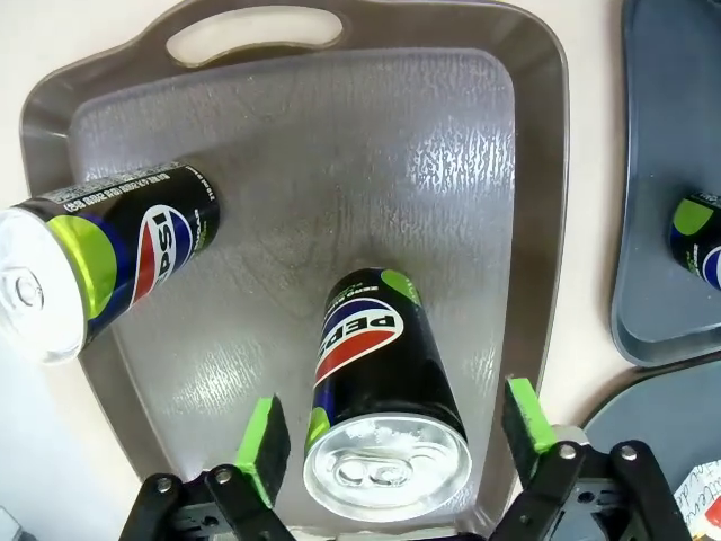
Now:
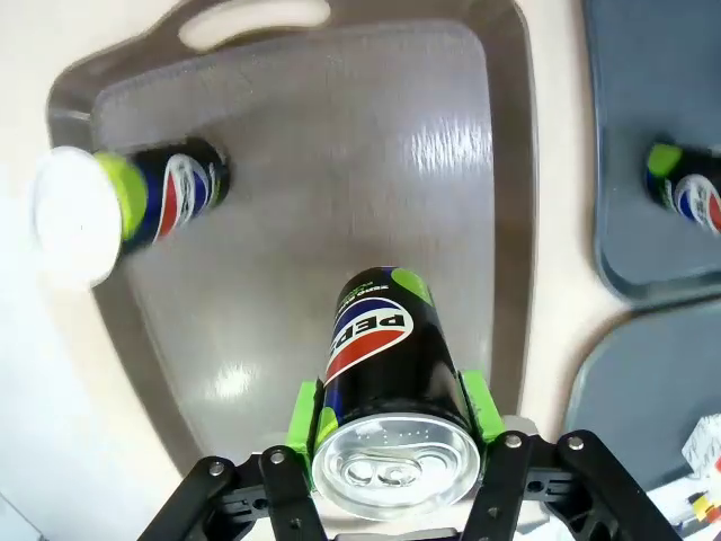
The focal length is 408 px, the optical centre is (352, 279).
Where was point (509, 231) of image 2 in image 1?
[522, 286]
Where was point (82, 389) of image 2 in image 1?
[60, 413]
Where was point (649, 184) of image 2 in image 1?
[673, 243]
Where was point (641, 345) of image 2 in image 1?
[645, 402]
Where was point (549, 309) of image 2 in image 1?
[555, 365]
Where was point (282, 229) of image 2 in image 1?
[274, 273]
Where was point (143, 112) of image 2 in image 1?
[125, 132]
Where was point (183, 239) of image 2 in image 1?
[165, 275]
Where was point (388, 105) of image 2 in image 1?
[401, 142]
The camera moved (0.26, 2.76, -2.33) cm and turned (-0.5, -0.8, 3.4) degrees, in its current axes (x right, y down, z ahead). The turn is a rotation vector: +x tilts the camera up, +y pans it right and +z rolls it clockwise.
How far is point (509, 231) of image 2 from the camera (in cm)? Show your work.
Match in image 1: (522, 286)
Lens distortion: too large to triangulate
Depth ≈ 25.7 cm
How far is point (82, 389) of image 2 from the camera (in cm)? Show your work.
Match in image 1: (60, 413)
Lens distortion: too large to triangulate
Depth ≈ 29.2 cm
